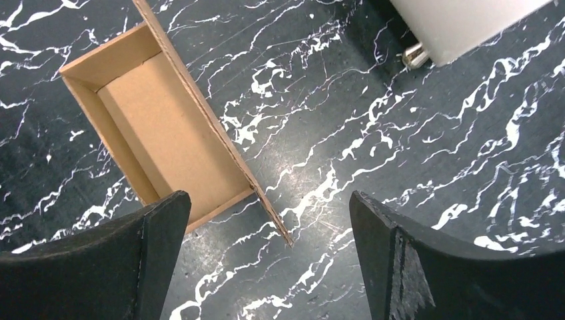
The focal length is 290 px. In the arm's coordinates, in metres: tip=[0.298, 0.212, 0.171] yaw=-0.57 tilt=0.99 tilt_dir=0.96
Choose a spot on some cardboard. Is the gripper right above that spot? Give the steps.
Cardboard: at (130, 83)
Spot straight below the gripper: (265, 197)
Gap right in the picture ~ -0.142 m
Gap up in the picture ~ 0.121 m
Picture right, in the arm's axes = (cos(yaw), sin(yaw)) = (cos(-0.57), sin(-0.57)) = (0.842, -0.540)
Picture up, in the arm's axes = (-sin(yaw), cos(yaw)) = (0.540, 0.842)
Move = gap right * picture right + gap up * picture up = -0.142 * (0.842, -0.540) + 0.121 * (0.540, 0.842) = (-0.054, 0.179) m
Goal = tip + move = (0.298, 0.212) + (-0.054, 0.179) = (0.244, 0.391) m
Distance to move = sqrt((-0.054)**2 + 0.179**2) = 0.187 m
Lined up (within 0.02 m)? 0.187 >= 0.02, so no
